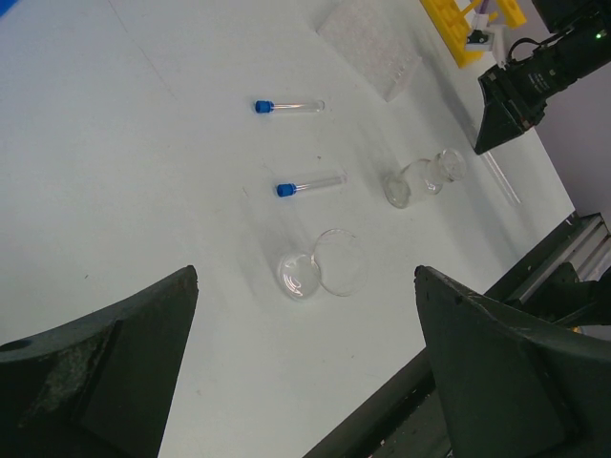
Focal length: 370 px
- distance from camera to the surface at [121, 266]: 29.1 cm.
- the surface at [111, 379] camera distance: 8.5 cm.
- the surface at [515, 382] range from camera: 7.7 cm.
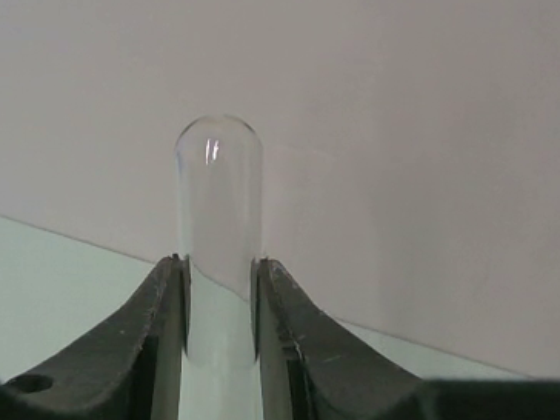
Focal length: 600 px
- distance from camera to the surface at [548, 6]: 19.4 cm.
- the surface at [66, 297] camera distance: 38.3 cm.
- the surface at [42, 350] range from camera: 35.7 cm.
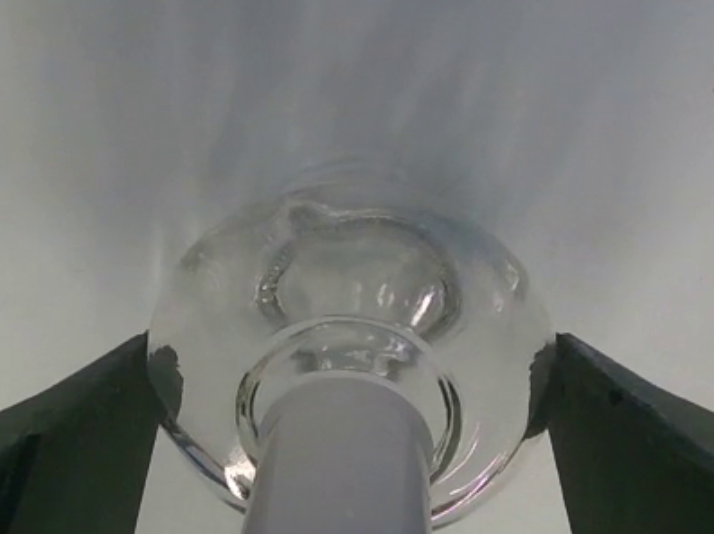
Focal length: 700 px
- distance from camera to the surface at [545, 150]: 16.0 cm.
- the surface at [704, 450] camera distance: 8.3 cm.
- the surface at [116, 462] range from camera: 11.9 cm.
